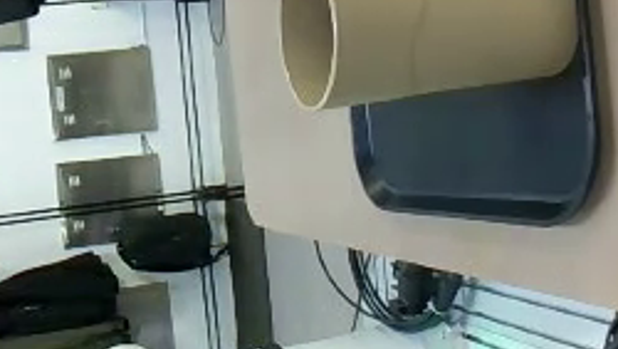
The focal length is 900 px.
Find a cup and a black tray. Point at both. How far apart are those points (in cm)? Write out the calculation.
Cup: pixel (376, 28), depth ≈ 43.6 cm
Black tray: pixel (498, 152), depth ≈ 59.3 cm
Difference across the image ≈ 11.2 cm
Depth difference = 59.3 − 43.6 = 15.7 cm
Distance = √(difference across the image² + depth difference²) = √(11.2² + 15.7²) = 19.3 cm
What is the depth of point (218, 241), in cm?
414.5
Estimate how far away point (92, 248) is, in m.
4.207
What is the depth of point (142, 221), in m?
4.052
